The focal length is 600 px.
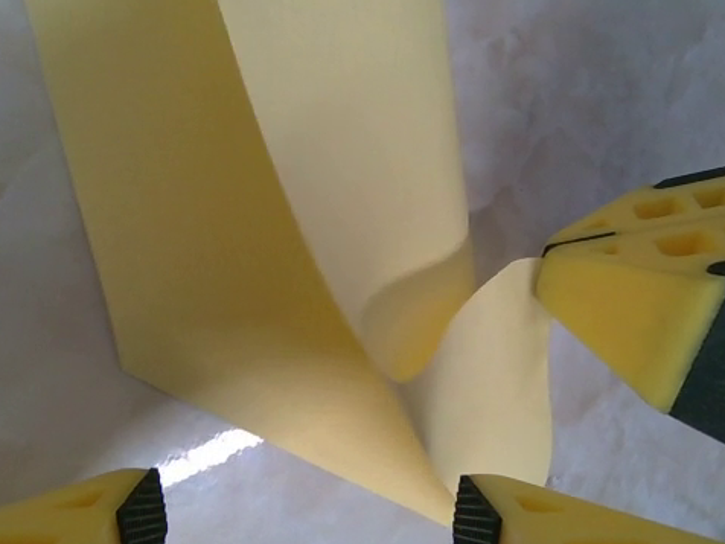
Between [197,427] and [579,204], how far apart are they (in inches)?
5.80

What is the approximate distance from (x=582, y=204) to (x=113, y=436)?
0.540 ft

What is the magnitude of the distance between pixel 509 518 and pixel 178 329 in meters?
0.06

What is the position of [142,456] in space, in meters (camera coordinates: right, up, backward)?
(-0.040, -0.033, -0.104)

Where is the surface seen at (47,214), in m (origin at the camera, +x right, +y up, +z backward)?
(-0.050, 0.009, -0.091)

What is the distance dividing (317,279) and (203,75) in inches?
1.87

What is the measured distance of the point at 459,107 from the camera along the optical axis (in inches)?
6.26

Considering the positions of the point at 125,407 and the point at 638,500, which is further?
the point at 638,500

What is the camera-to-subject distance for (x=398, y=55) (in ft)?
0.47

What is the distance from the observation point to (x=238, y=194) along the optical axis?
11.5cm

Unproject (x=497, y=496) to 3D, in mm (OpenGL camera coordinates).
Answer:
(18, -30, -82)

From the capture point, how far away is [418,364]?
152 millimetres

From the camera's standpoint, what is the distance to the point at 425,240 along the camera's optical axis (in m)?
0.15

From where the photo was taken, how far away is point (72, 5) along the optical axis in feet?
0.30

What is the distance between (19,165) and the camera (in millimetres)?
88

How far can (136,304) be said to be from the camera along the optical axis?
102 mm

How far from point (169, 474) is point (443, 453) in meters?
0.08

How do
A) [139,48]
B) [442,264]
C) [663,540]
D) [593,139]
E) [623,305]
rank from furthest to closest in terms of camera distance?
[593,139] > [442,264] > [623,305] > [139,48] > [663,540]

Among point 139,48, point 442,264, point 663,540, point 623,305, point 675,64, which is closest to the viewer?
point 663,540

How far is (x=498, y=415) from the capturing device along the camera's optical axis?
172 mm

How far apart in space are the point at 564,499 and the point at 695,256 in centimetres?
7.4

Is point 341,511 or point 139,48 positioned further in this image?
point 341,511

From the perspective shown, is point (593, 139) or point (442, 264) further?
point (593, 139)
